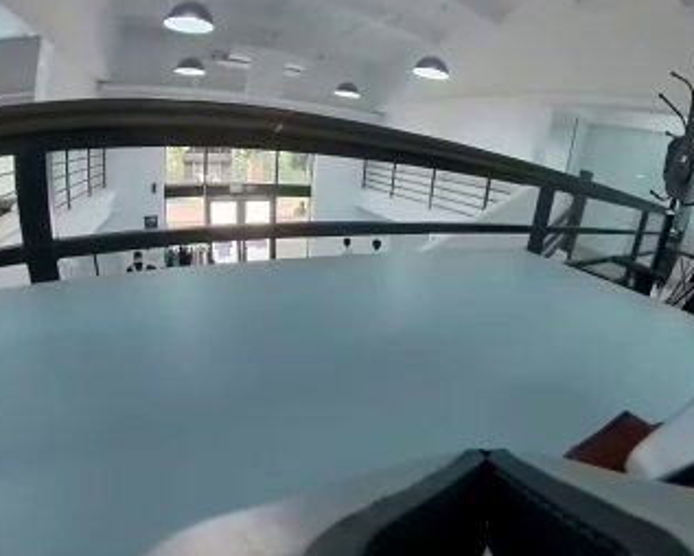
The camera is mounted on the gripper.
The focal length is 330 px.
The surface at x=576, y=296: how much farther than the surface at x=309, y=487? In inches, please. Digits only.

13

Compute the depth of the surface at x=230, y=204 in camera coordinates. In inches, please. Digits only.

274

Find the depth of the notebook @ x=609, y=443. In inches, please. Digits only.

5

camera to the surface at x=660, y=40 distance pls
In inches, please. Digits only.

84

